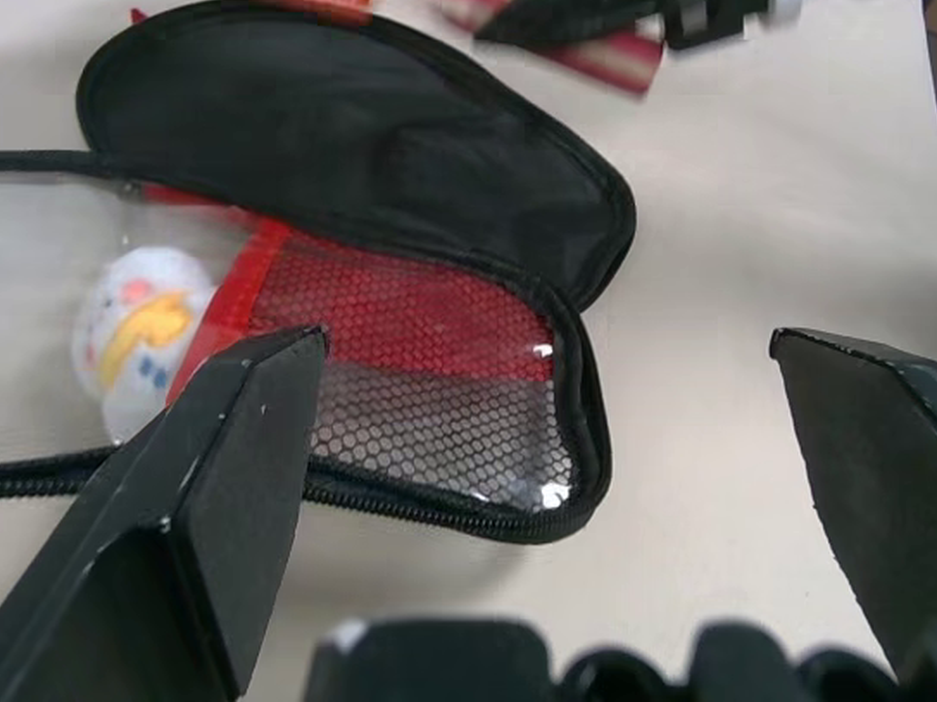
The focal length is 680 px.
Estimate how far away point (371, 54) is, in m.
0.372
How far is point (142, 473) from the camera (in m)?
0.062
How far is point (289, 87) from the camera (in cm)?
33.5
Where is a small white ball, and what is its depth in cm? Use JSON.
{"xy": [144, 330], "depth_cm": 18.9}
